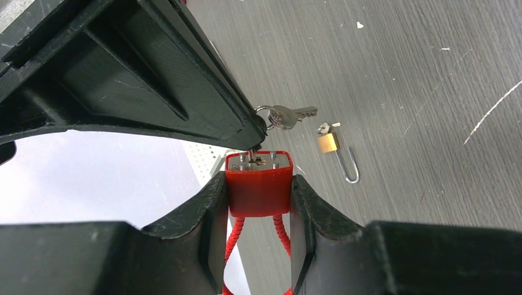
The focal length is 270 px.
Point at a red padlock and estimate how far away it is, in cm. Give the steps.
Location: (258, 179)
Opposite edges: (258, 152), (260, 216)
Apparent span = sqrt((260 - 258)^2 + (216 - 152)^2) = 64 px
True span ≈ 3.3 cm
Depth = focal length * true span / apparent span = 270 * 3.3 / 64 = 13.9 cm
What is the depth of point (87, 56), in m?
0.099
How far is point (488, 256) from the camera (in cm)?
3.2
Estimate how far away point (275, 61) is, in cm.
46.5
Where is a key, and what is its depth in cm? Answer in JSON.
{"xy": [294, 116], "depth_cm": 14.5}
